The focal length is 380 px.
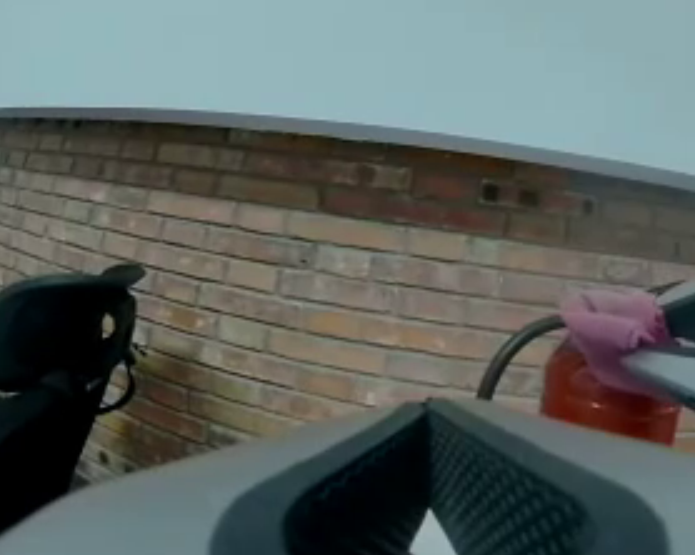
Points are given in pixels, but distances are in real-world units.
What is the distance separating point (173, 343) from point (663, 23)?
3.877 feet

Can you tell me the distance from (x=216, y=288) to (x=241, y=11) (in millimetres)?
562

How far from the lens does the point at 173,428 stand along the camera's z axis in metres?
0.837

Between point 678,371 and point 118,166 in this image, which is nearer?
point 678,371

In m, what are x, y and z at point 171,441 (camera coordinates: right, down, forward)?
(-0.406, 0.377, 0.840)

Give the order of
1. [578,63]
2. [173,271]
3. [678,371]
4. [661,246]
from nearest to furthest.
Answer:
[678,371], [578,63], [661,246], [173,271]

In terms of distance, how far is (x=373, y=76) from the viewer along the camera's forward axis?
56.8 cm

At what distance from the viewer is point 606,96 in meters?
0.474

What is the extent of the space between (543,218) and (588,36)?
34.8 cm

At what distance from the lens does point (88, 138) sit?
90.2 cm

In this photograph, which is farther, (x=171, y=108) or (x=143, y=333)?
(x=143, y=333)

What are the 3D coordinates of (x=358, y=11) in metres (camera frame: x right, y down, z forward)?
(0.003, -0.468, 0.571)

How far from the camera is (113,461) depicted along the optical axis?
887 millimetres

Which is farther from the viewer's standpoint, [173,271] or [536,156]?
[173,271]

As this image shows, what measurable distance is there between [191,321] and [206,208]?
24.2 centimetres

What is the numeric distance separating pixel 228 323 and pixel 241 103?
43.6cm

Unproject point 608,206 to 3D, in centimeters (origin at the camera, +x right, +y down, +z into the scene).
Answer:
(50.4, -12.7, 61.3)

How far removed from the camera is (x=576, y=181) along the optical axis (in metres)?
0.627

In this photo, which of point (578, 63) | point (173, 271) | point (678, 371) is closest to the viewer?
point (678, 371)

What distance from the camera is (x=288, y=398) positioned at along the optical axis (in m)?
0.769

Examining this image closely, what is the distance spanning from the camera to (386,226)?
71.9 cm

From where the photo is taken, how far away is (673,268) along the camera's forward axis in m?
0.583

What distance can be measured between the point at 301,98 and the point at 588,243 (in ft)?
1.957
